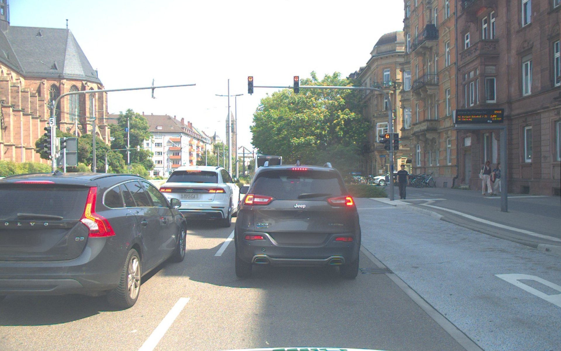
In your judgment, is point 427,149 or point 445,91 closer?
point 445,91

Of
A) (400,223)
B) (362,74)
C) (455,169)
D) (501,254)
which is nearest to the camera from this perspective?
(501,254)

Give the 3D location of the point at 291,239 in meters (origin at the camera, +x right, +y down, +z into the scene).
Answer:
(0.08, 0.86, 6.39)

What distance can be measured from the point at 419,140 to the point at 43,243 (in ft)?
134

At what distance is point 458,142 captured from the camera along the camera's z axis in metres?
35.2

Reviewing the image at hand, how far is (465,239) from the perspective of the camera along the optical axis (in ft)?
33.4

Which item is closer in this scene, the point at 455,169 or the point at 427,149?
the point at 455,169

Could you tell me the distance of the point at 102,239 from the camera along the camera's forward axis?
4.71 m

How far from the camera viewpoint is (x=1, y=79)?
7257cm

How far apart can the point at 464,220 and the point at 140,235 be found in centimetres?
1011

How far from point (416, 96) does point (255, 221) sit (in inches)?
1533

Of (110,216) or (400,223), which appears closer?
(110,216)

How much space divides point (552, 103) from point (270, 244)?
2179 cm

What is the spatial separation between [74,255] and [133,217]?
794 millimetres

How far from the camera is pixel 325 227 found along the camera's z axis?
6319 mm

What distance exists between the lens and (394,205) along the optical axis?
64.1 feet

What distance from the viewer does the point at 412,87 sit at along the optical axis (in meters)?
42.8

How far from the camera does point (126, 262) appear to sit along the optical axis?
4.89 metres

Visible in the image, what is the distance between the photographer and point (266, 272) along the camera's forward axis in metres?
6.35

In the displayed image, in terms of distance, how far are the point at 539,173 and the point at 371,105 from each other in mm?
45326

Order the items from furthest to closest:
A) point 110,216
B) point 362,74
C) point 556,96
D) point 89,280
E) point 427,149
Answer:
point 362,74 > point 427,149 > point 556,96 > point 110,216 > point 89,280

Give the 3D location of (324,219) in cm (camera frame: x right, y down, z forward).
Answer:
(52, 60, 631)

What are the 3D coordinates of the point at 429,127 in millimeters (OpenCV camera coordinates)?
(11917, -3557, 39060)
